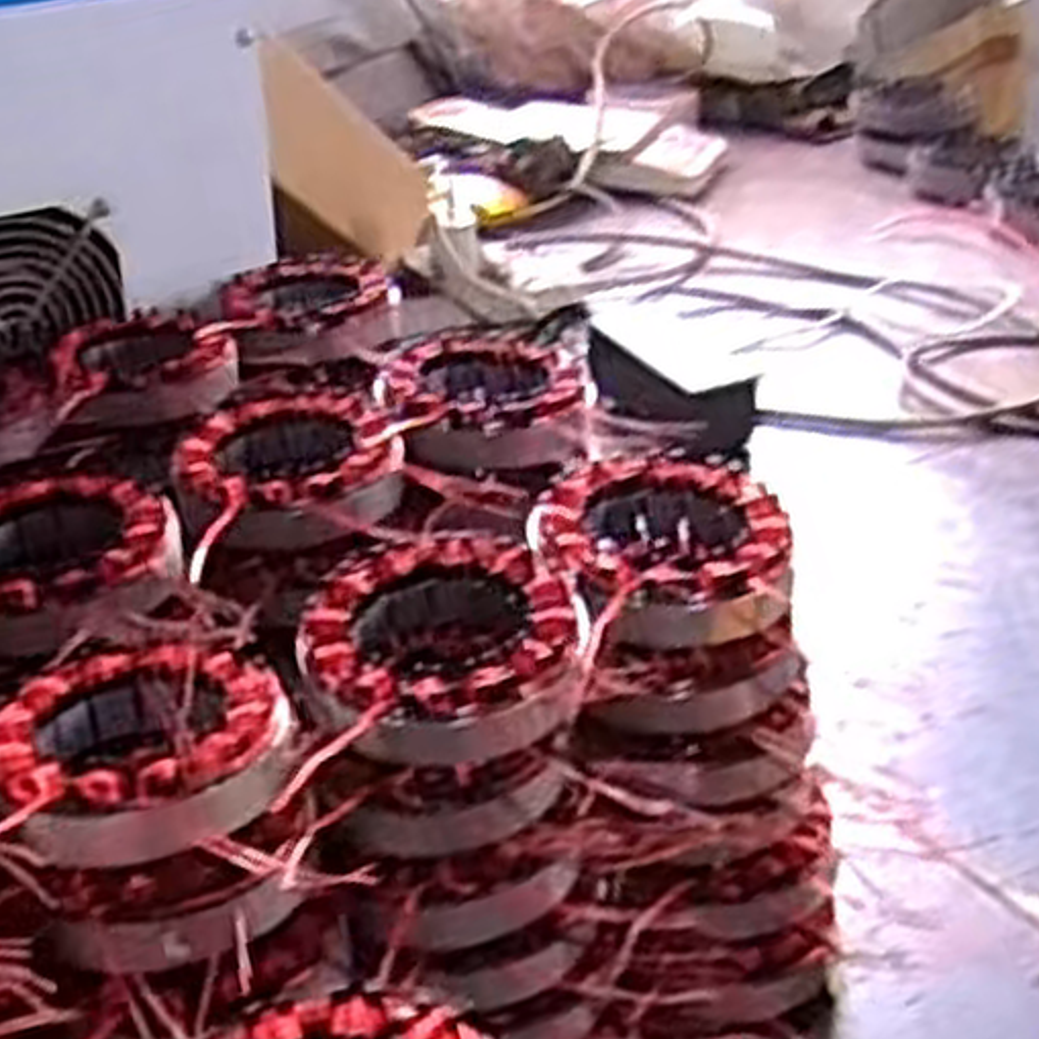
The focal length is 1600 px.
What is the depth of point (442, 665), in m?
0.49
